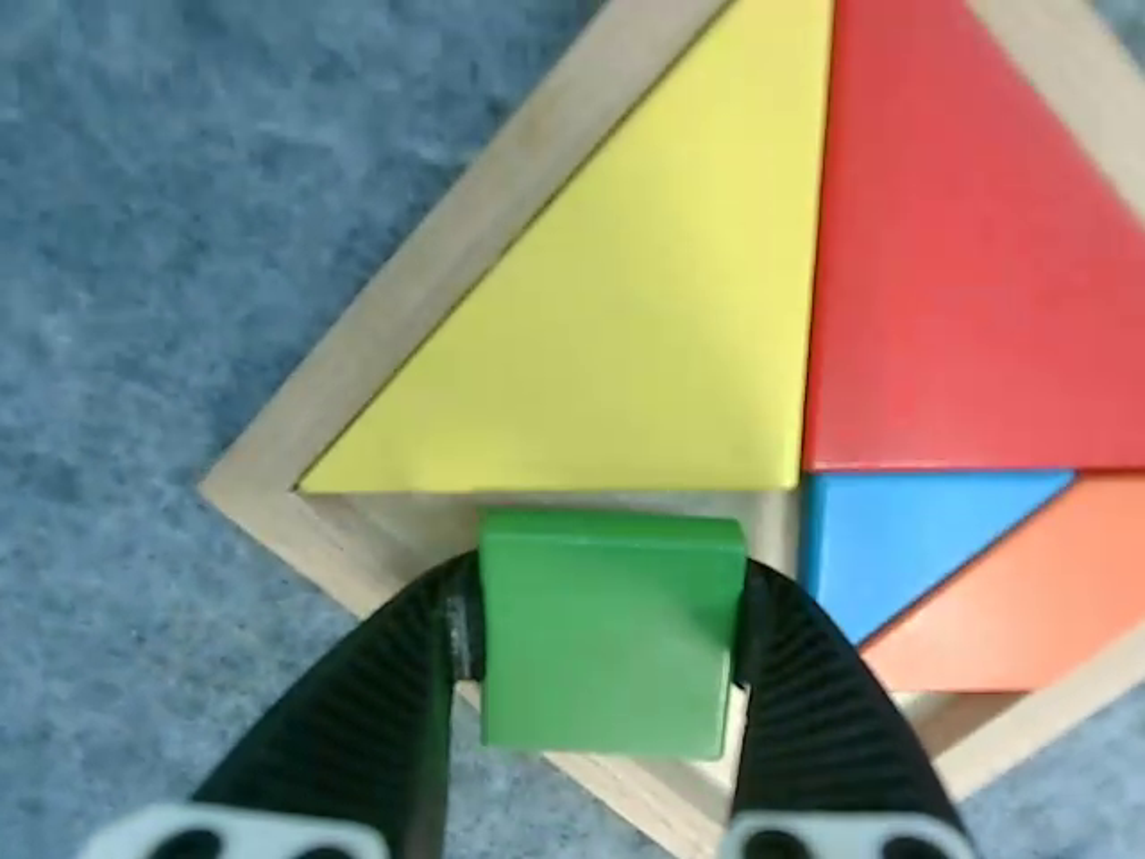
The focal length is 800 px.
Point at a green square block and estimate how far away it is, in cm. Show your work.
Position in the image: (609, 593)
Opposite edges: (488, 627), (733, 639)
Span in pixels = sqrt((733 - 488)^2 + (639 - 627)^2) = 245 px
True span: about 3.4 cm
Depth = focal length * true span / span in pixels = 800 * 3.4 / 245 = 11.1 cm
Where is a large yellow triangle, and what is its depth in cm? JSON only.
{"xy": [627, 323], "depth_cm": 10.3}
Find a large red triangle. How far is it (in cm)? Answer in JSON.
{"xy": [966, 251], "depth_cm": 9.8}
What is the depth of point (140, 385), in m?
0.118
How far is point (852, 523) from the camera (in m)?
0.112
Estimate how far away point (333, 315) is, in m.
0.114
